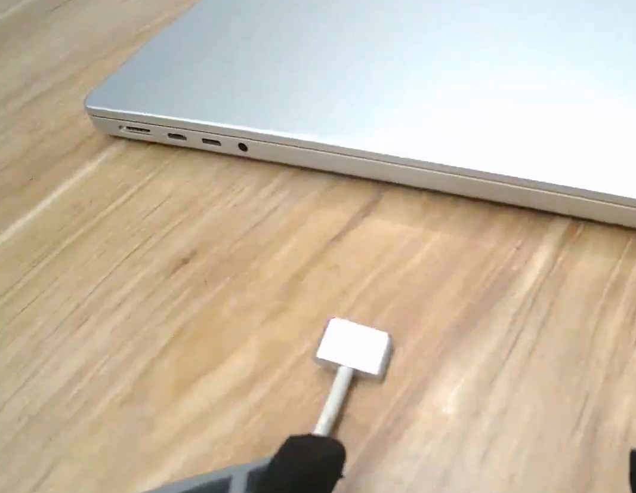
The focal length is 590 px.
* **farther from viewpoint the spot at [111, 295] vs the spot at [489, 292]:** The spot at [111, 295]
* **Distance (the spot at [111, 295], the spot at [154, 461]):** 6.1 cm
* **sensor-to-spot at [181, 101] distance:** 23.1 cm
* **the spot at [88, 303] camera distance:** 19.1 cm
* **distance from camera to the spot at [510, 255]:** 17.2 cm
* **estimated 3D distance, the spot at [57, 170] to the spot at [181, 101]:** 5.7 cm
